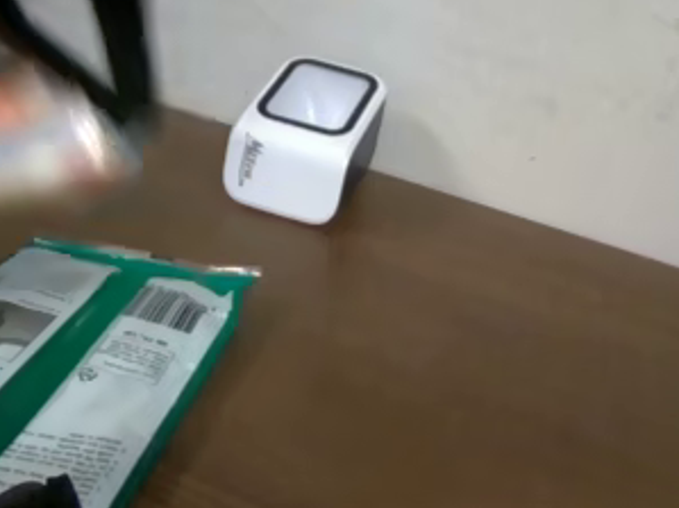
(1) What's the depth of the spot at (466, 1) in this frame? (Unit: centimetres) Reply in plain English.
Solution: Roughly 57.8 centimeters from the viewpoint.
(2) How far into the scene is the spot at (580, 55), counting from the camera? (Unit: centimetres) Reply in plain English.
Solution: I'd say 56.0 centimeters.
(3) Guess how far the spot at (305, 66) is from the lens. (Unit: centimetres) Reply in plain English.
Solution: That's 59.6 centimeters.
